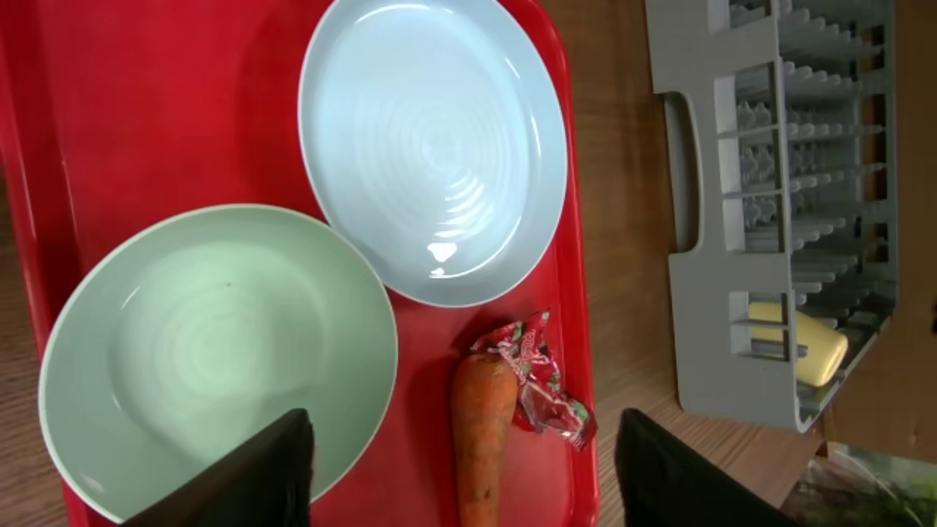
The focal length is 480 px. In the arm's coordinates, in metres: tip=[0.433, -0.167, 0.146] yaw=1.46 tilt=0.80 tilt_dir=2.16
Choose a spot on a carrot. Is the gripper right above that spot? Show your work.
Carrot: at (486, 381)
Spot straight below the gripper: (258, 344)
Error right in the picture ≈ 0.115 m
Error up in the picture ≈ -0.026 m
Picture right, in the arm's axes = (cos(yaw), sin(yaw)) = (cos(1.46), sin(1.46)) = (0.111, 0.994)
Picture up, in the arm's axes = (-sin(yaw), cos(yaw)) = (-0.994, 0.111)
Move = error right × picture right + error up × picture up = 0.115 × (0.111, 0.994) + (-0.026) × (-0.994, 0.111) = (0.039, 0.111) m
Goal = tip + move = (0.433, -0.167) + (0.039, 0.111) = (0.472, -0.056) m
Distance to move = √(0.039² + 0.111²) = 0.118 m
Lined up (within 0.02 m)? 0.118 ≥ 0.02, so no
